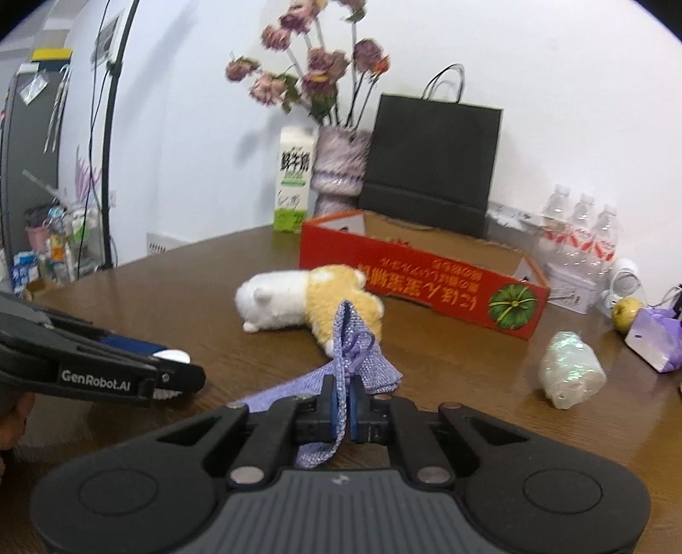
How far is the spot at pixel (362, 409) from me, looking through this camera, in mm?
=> approx. 99 mm
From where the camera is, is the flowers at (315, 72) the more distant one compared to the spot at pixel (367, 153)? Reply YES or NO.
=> NO
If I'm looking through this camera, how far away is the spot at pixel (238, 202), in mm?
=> approx. 884 mm
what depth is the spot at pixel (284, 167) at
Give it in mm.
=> approx. 599 mm
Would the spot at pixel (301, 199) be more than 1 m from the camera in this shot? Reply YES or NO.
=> NO
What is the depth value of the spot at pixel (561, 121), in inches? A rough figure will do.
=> approx. 18 in
